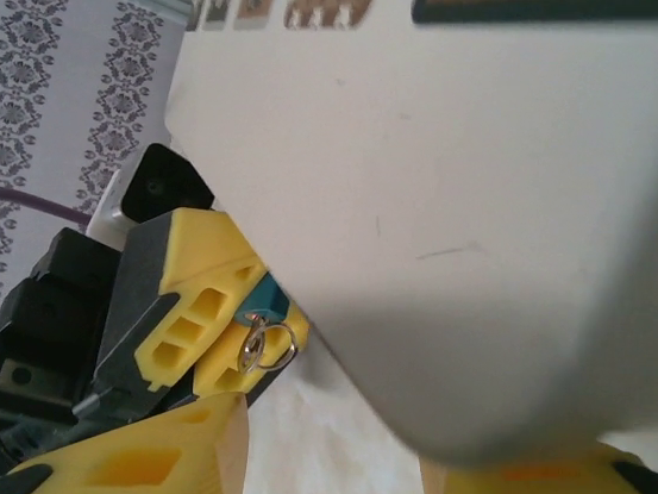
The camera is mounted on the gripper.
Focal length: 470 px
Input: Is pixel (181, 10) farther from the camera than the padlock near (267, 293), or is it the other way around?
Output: Pixel (181, 10)
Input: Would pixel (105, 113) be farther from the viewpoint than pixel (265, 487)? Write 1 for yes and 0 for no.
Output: 1
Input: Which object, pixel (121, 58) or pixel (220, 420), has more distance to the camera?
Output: Pixel (121, 58)
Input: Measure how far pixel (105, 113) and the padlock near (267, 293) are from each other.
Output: 67.2 centimetres
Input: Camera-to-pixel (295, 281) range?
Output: 8.4 centimetres
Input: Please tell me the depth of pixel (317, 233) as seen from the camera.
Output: 8.1 centimetres
